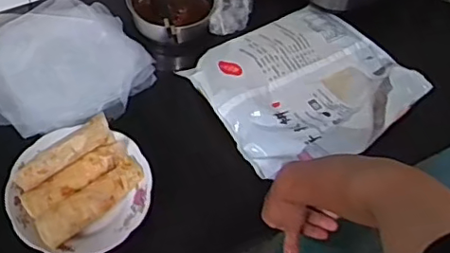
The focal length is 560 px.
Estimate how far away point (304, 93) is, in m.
0.90
